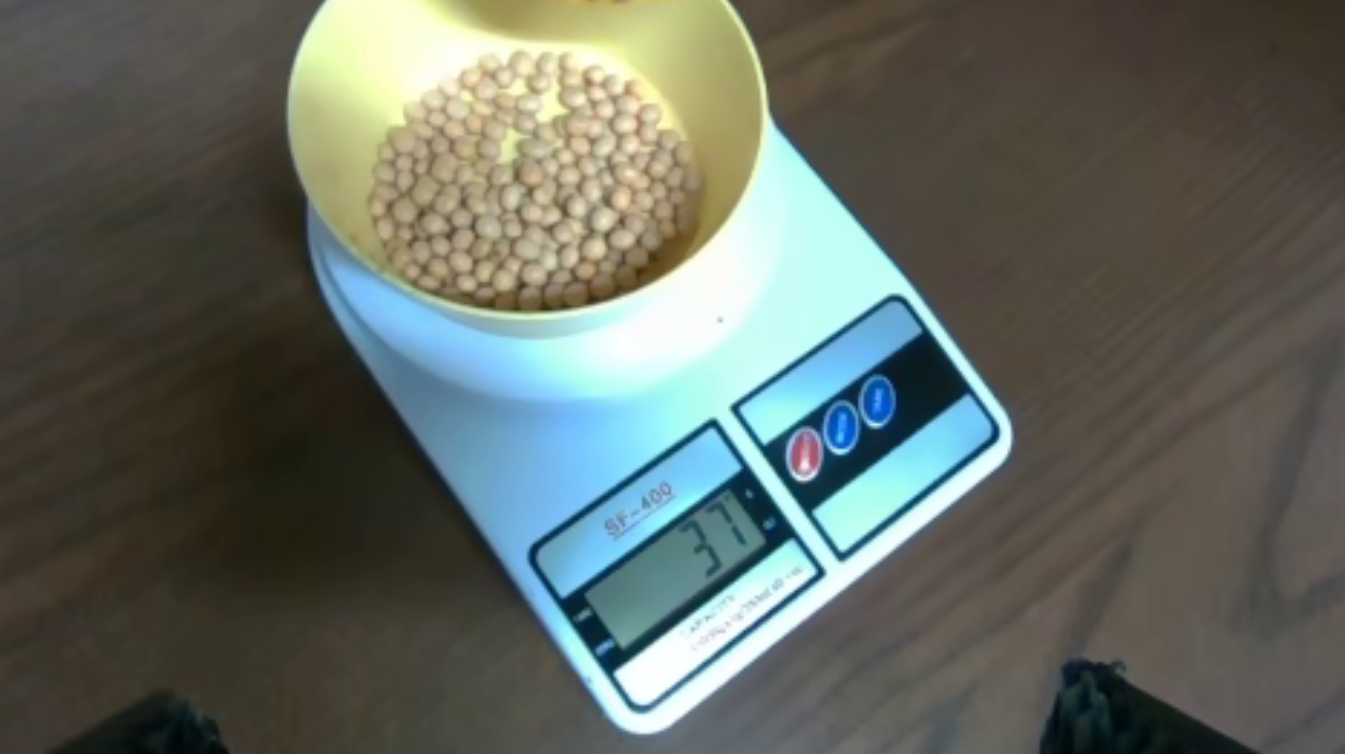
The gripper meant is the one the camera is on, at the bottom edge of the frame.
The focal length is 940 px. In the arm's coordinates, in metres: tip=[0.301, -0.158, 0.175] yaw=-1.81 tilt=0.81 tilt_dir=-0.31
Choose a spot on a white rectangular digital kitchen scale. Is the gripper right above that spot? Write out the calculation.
White rectangular digital kitchen scale: pixel (686, 505)
Spot straight below the gripper: (578, 750)
Gap right in the picture ≈ 0.028 m
Gap up in the picture ≈ 0.067 m
Picture right, in the arm's axes = (cos(yaw), sin(yaw)) = (cos(-1.81), sin(-1.81)) = (-0.237, -0.972)
Picture up, in the arm's axes = (-sin(yaw), cos(yaw)) = (0.972, -0.237)
Move = gap right × picture right + gap up × picture up = 0.028 × (-0.237, -0.972) + 0.067 × (0.972, -0.237) = (0.058, -0.043) m
Goal = tip + move = (0.301, -0.158) + (0.058, -0.043) = (0.359, -0.201) m
Length of the move = √(0.058² + (-0.043)²) = 0.072 m
Lined up (within 0.02 m)? 0.072 ≥ 0.02, so no
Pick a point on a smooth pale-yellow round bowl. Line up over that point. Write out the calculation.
Smooth pale-yellow round bowl: pixel (424, 10)
Spot straight below the gripper: (578, 750)
Gap right in the picture ≈ -0.051 m
Gap up in the picture ≈ 0.192 m
Picture right, in the arm's axes = (cos(yaw), sin(yaw)) = (cos(-1.81), sin(-1.81)) = (-0.237, -0.972)
Picture up, in the arm's axes = (-sin(yaw), cos(yaw)) = (0.972, -0.237)
Move = gap right × picture right + gap up × picture up = -0.051 × (-0.237, -0.972) + 0.192 × (0.972, -0.237) = (0.199, 0.004) m
Goal = tip + move = (0.301, -0.158) + (0.199, 0.004) = (0.500, -0.154) m
Length of the move = √(0.199² + 0.004²) = 0.199 m
Already lined up (within 0.02 m)? 0.199 ≥ 0.02, so no
